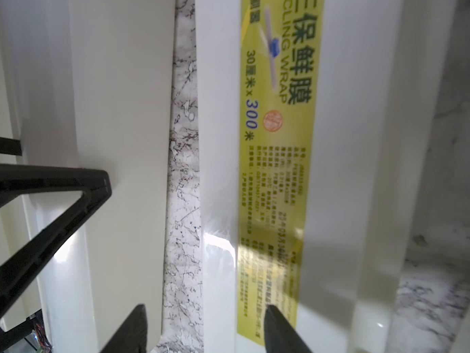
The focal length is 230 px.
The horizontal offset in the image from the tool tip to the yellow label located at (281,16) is 1 inch right.
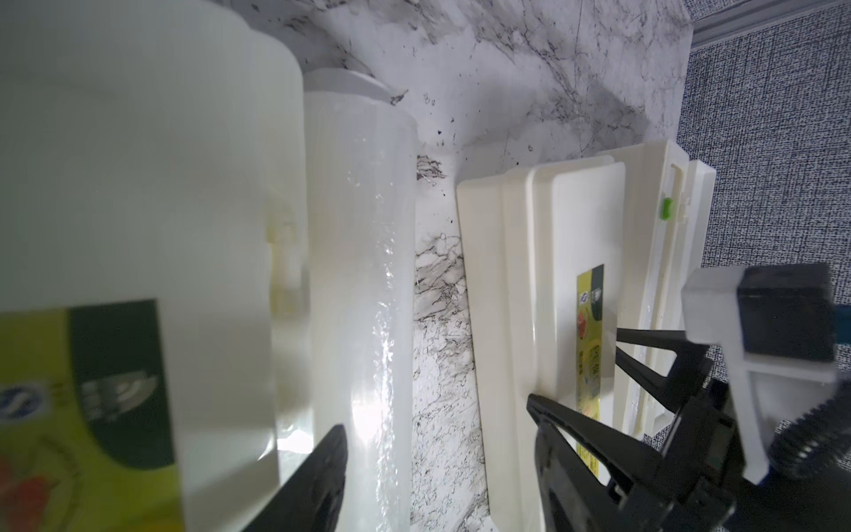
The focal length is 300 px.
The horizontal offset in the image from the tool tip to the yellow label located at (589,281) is 4 inches right.
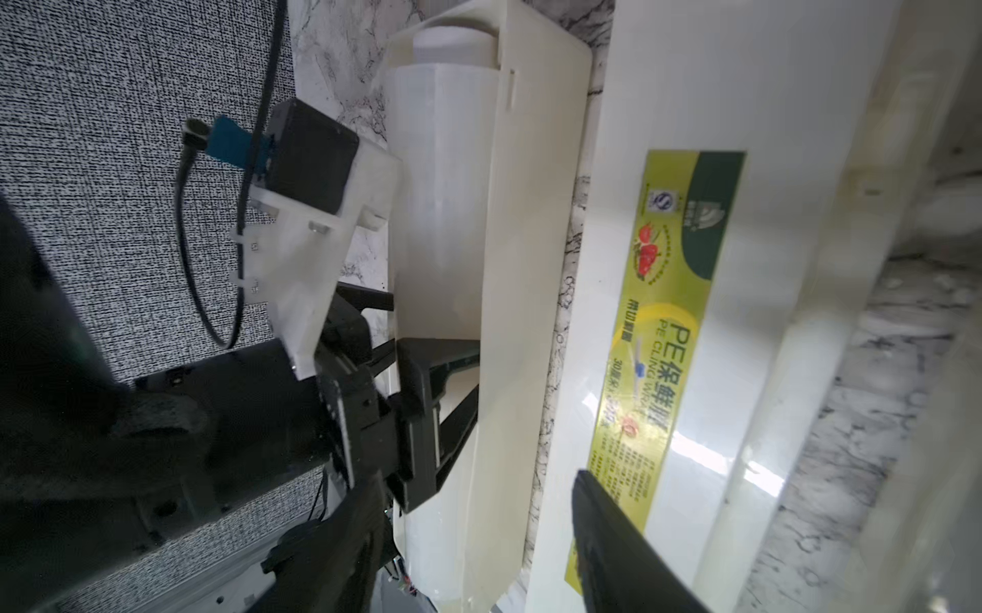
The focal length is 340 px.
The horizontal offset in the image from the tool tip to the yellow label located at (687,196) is 3 inches right.
